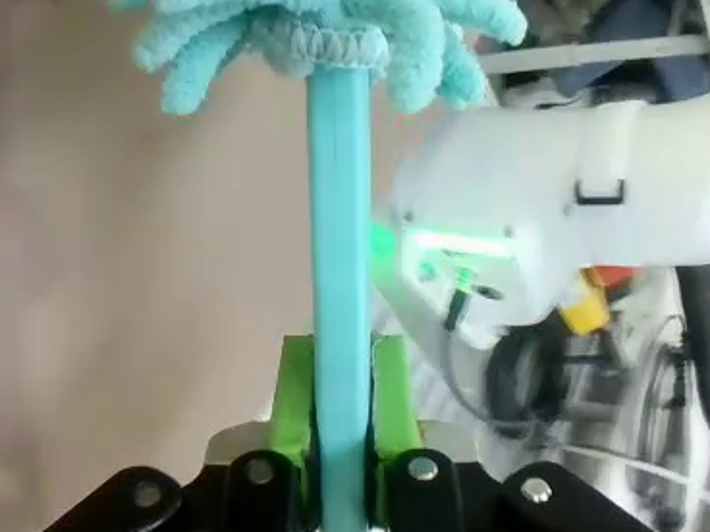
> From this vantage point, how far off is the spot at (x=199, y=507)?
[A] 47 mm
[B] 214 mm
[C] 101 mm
[C] 101 mm
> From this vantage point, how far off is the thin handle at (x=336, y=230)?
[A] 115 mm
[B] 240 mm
[A] 115 mm
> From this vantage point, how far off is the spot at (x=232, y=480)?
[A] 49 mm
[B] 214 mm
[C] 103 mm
[C] 103 mm
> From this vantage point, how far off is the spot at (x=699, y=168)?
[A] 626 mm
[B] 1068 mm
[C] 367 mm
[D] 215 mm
[C] 367 mm
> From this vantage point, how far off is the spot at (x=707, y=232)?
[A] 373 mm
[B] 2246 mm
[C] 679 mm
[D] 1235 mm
[A] 373 mm
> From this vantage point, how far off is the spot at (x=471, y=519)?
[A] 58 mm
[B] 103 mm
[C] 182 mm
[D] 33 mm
[B] 103 mm
